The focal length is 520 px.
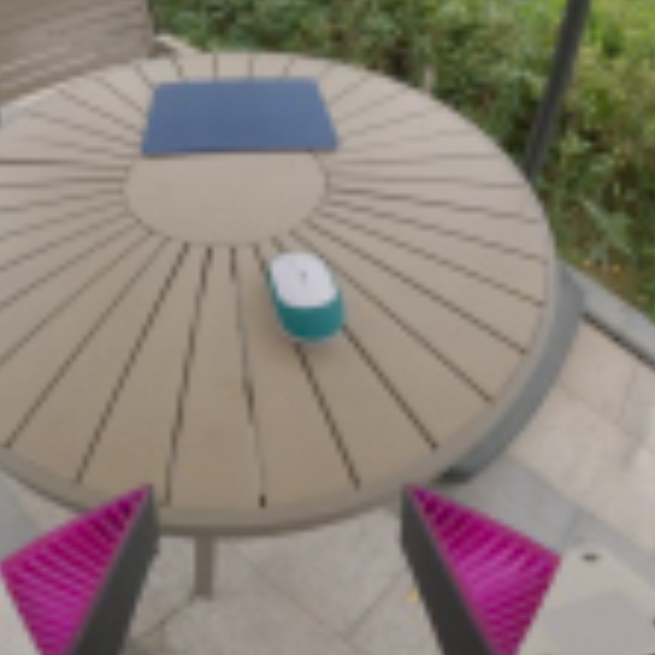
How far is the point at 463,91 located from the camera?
168.9 centimetres

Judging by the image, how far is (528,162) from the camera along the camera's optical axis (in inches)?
43.61

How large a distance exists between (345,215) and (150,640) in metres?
0.911

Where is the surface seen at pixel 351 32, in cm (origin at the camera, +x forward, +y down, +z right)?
(188.5, -121.0, 11.9)

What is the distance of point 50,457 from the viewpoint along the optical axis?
34.8 cm

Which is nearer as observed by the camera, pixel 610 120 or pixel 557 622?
pixel 557 622

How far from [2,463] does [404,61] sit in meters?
1.997

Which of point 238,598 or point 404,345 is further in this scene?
point 238,598

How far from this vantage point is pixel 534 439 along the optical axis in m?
1.278

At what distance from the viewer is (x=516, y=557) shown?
0.110m

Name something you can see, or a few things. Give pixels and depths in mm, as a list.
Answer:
- flat dark blue mat [238, 120]: 658 mm
- round table [126, 321]: 438 mm

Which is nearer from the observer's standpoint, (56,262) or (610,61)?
(56,262)

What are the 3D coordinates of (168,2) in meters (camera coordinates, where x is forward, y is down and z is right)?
(2.246, -1.714, -0.814)

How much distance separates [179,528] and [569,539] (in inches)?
44.02

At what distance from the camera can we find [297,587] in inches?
39.04

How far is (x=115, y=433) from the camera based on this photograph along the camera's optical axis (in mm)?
373

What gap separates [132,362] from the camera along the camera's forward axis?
419 mm

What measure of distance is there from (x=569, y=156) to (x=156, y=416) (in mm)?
1587
